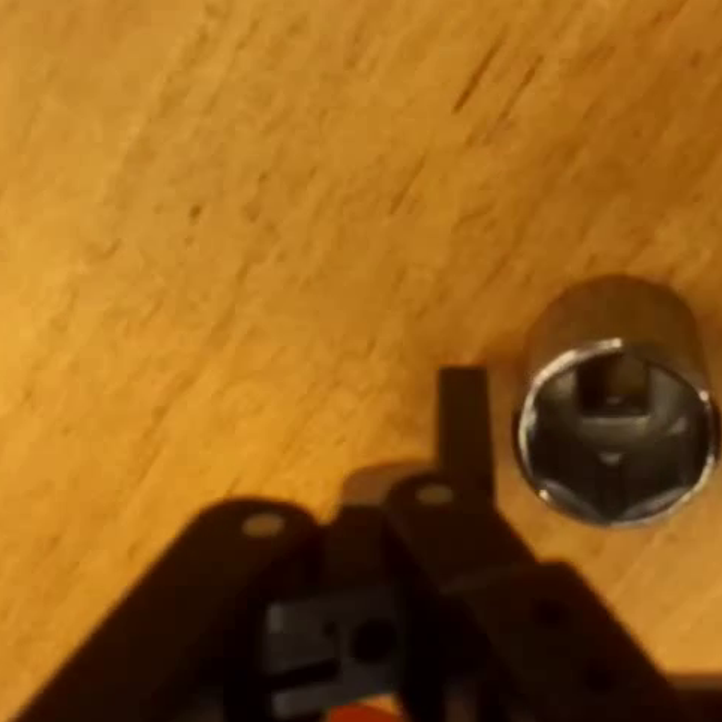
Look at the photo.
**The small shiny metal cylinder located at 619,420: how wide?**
27mm.

